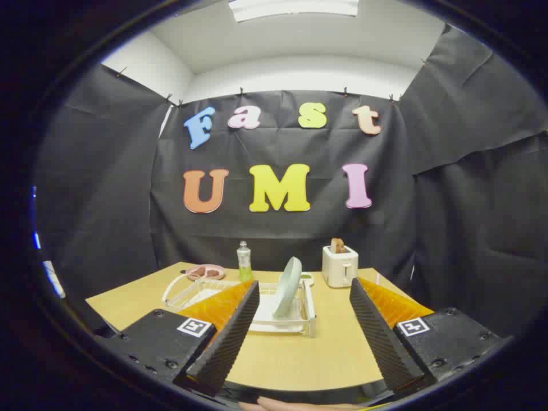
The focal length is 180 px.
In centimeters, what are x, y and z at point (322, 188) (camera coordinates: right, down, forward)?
(28.1, -11.9, 105.4)

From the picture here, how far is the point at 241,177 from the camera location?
111.7 cm

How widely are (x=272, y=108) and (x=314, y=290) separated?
1280mm

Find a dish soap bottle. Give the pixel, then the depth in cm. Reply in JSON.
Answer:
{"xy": [245, 261], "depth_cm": 80.9}

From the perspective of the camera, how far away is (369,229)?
3.256 feet

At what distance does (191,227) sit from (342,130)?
121.9 centimetres

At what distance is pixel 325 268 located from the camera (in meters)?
0.771

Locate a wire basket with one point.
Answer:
(191,288)

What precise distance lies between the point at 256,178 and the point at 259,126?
1.374ft

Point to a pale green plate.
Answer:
(287, 286)

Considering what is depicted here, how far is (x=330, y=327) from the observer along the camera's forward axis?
0.383 m

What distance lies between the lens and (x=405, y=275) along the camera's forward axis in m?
0.912

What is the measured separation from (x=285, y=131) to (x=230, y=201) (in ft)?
2.009

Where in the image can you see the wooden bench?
[302,354]

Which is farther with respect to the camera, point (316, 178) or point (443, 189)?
point (316, 178)

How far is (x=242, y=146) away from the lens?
1.126 metres

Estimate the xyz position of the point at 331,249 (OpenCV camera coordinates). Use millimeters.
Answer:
(261, 234, 794)

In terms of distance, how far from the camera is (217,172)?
1.136 metres

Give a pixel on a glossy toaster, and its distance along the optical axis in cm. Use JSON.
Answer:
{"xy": [340, 266], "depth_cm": 67.5}

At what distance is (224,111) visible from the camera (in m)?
1.160

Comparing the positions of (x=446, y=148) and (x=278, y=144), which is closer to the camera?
(x=446, y=148)

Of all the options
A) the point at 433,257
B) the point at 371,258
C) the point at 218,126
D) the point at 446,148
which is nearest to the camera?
the point at 446,148

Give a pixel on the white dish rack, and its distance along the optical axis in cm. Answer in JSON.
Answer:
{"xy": [293, 315], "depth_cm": 46.5}
